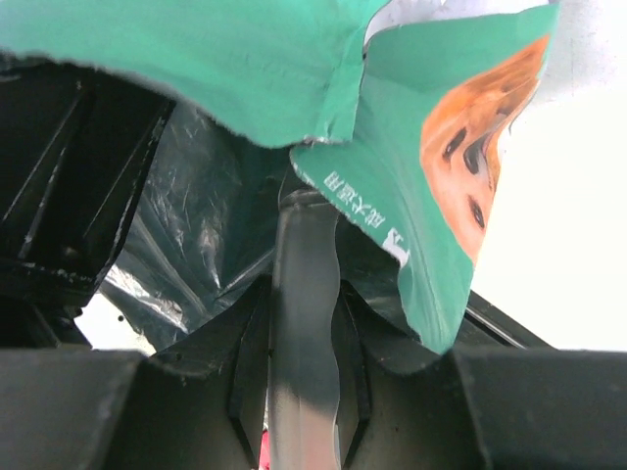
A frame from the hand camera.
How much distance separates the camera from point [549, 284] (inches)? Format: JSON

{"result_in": 15.0}

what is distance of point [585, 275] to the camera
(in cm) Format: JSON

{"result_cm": 35.5}

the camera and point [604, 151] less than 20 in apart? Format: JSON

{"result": true}

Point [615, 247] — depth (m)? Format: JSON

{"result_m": 0.333}

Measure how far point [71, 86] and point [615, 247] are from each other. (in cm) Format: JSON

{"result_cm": 40.6}

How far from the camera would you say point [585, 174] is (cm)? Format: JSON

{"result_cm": 33.3}

